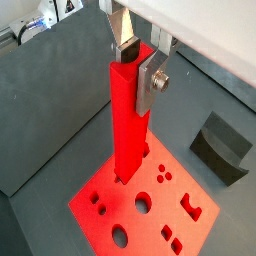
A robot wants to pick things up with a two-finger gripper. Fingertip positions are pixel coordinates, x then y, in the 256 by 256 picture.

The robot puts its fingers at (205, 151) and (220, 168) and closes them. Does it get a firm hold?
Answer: No

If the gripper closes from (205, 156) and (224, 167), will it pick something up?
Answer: No

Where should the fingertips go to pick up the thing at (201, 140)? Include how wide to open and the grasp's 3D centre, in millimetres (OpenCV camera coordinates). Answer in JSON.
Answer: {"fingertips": [[201, 161], [213, 144]], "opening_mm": 55, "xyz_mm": [212, 46, 398]}

